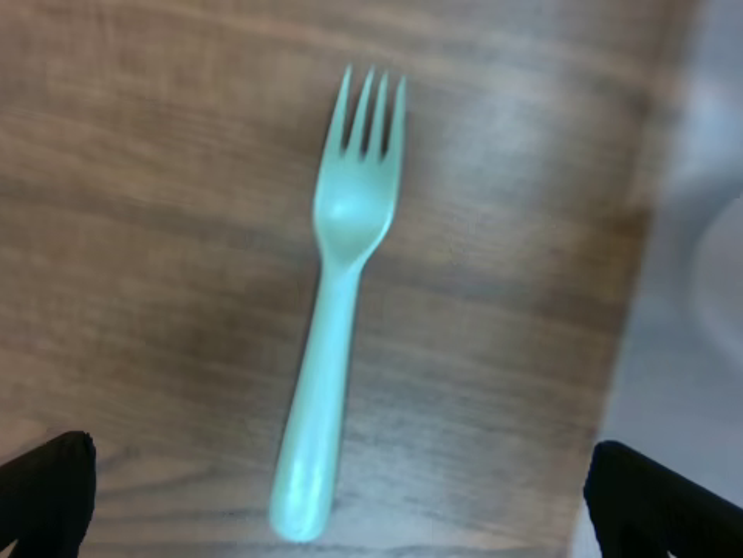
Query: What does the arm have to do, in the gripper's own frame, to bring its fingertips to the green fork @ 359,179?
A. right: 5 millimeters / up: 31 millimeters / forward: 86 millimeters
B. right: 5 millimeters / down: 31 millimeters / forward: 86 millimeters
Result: A
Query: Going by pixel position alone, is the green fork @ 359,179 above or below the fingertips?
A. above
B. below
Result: A
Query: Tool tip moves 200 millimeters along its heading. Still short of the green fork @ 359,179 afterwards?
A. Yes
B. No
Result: B
